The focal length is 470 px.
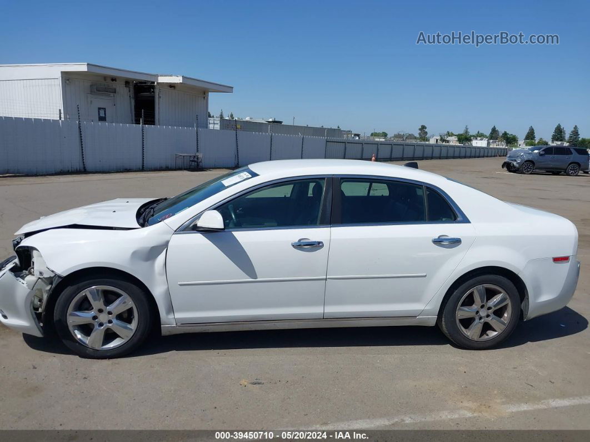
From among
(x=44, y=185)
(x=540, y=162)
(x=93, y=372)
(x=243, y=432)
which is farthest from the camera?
(x=540, y=162)

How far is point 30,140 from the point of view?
16250 mm

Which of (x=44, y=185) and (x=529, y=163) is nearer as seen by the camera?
(x=44, y=185)

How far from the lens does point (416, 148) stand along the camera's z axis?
50.2 meters

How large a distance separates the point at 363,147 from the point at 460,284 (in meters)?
35.2

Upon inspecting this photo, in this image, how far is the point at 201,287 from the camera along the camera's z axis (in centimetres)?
366

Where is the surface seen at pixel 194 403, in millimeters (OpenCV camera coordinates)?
(-691, 1249, 3205)

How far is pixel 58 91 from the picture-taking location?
20.7 m

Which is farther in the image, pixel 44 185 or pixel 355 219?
pixel 44 185

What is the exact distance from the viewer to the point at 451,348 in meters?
4.14

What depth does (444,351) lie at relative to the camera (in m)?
4.09

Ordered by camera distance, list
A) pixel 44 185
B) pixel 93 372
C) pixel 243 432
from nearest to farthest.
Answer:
pixel 243 432
pixel 93 372
pixel 44 185

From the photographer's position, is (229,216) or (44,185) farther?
(44,185)

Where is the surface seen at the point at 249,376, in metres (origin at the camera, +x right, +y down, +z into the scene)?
(-0.35, 1.18, 3.56)

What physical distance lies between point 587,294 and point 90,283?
18.1 feet

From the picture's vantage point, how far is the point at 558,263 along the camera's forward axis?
4070 millimetres

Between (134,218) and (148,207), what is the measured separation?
1.88 ft

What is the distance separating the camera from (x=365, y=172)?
13.2 ft

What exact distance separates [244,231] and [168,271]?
2.16 ft

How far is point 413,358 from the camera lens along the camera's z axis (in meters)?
3.93

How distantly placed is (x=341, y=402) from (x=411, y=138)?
62706 millimetres

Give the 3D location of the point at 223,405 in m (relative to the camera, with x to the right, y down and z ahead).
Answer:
(-0.49, 1.26, 3.20)

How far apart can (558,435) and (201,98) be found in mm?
26845
